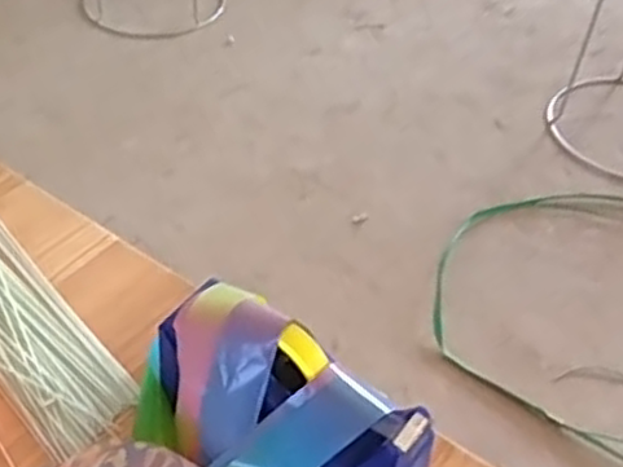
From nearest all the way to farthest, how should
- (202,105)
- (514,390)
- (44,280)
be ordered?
(44,280)
(514,390)
(202,105)

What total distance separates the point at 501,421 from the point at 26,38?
52.70 inches

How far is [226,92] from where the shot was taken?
6.013 feet

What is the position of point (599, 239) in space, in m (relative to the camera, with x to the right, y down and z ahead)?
(0.506, 0.015, 1.589)

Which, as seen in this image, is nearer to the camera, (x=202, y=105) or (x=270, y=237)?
(x=270, y=237)

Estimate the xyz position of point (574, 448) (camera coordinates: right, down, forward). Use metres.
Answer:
(0.376, 0.312, 1.262)

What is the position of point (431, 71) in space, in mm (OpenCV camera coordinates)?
(263, -358, 1989)

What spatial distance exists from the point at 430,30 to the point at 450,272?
30.22 inches

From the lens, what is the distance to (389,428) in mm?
567

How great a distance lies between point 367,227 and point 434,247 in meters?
0.129

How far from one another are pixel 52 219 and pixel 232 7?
1.442m

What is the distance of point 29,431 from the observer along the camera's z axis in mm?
634

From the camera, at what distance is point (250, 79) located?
1873mm

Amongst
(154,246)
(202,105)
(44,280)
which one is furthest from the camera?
(202,105)

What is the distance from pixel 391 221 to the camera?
1.627 meters

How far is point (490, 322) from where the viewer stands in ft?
4.711

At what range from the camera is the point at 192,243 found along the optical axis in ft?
4.967

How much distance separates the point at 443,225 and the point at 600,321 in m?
0.323

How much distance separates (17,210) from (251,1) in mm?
1473

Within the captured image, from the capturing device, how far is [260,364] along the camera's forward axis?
56.9 cm

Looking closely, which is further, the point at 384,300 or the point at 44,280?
the point at 384,300

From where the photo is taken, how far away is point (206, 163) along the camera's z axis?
1648 mm
